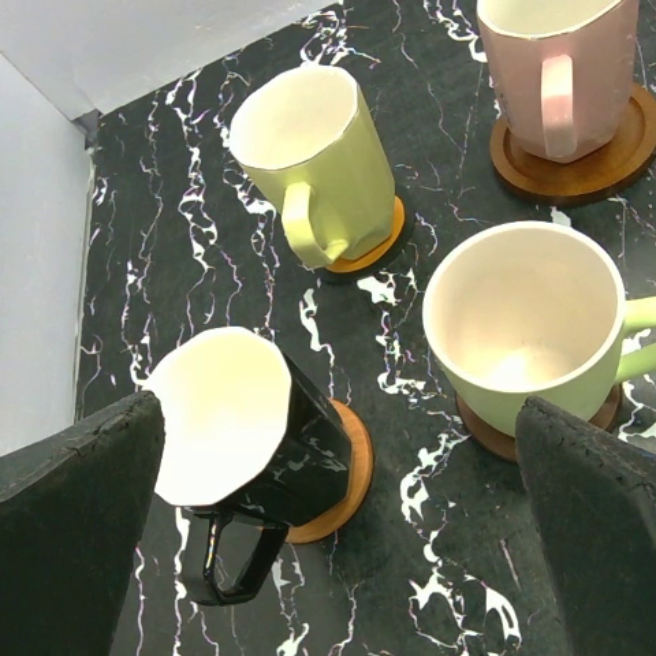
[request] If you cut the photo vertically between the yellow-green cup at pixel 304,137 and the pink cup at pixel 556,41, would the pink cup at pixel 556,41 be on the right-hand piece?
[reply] yes
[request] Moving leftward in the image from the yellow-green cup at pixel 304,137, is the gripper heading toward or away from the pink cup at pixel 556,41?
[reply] away from
